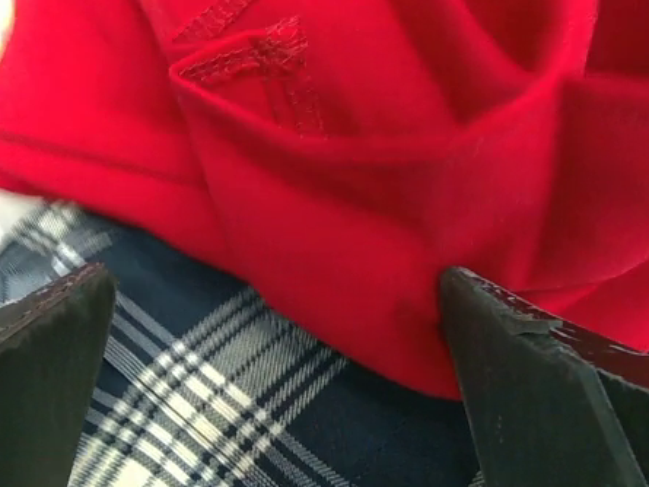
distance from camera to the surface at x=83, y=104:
173 mm.
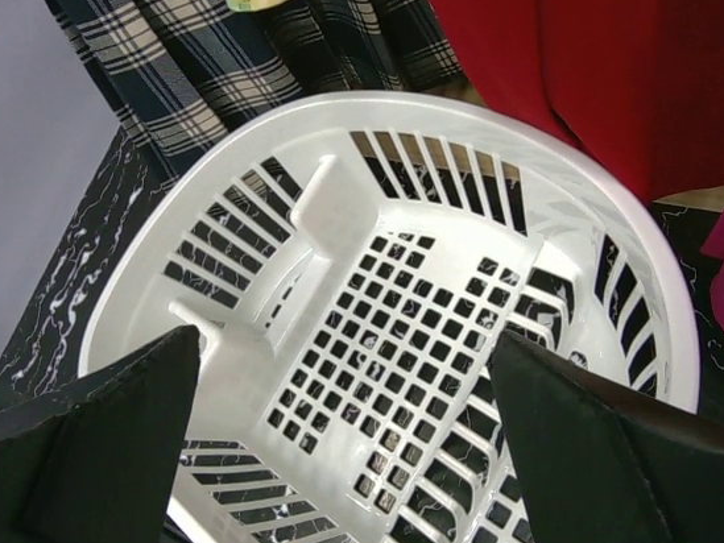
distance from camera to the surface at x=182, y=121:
409 mm.
